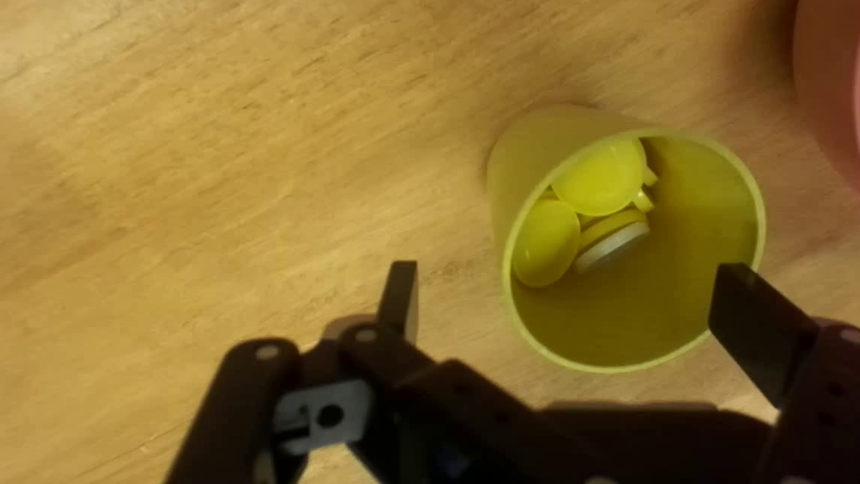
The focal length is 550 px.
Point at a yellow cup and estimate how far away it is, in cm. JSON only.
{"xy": [616, 319], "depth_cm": 18.5}
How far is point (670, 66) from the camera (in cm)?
22.2
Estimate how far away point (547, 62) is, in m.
0.215
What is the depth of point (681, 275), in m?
0.184
